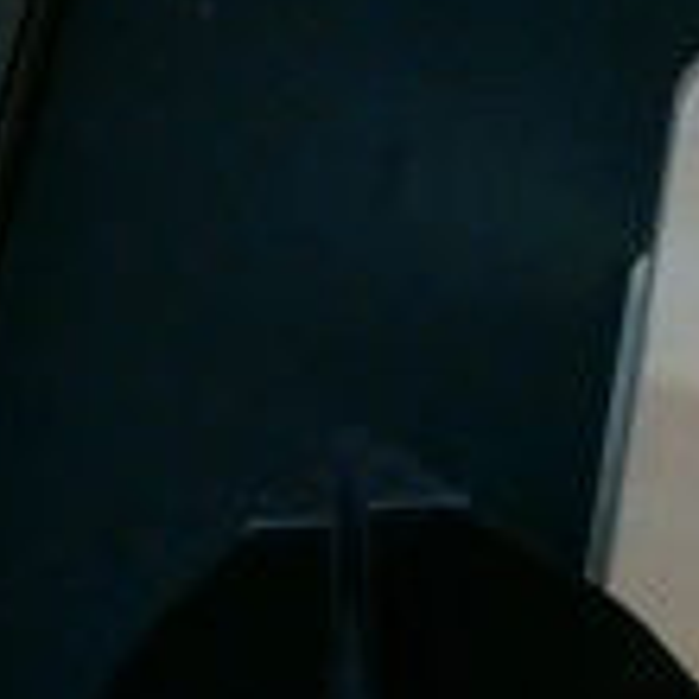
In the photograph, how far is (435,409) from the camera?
332 millimetres

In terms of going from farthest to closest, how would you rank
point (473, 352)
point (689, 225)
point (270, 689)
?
point (473, 352)
point (689, 225)
point (270, 689)

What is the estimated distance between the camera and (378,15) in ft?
1.165

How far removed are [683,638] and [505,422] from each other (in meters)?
0.157

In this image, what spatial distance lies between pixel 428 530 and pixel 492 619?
0.065 feet

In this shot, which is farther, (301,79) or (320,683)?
(301,79)

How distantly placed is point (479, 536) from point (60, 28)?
0.309m

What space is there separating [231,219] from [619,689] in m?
0.286

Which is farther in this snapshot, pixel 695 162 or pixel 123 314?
pixel 123 314

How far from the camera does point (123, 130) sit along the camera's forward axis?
1.194 feet

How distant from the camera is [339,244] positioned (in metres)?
0.344

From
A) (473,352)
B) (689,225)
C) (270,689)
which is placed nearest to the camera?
(270,689)

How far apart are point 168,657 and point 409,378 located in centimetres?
25.0

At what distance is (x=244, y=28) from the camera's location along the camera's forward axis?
362mm

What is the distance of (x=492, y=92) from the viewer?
0.344m

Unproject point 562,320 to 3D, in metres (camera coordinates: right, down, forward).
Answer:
(0.070, -0.007, 0.330)

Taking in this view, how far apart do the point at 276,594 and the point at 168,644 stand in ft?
0.042

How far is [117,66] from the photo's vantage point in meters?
0.369

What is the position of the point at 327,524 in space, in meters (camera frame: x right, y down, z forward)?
(-0.003, 0.015, 0.114)

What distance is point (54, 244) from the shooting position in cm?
36.1

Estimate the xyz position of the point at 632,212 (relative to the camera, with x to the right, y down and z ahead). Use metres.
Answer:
(0.094, -0.034, 0.332)

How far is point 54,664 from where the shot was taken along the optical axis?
0.339m

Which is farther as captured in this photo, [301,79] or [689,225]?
[301,79]
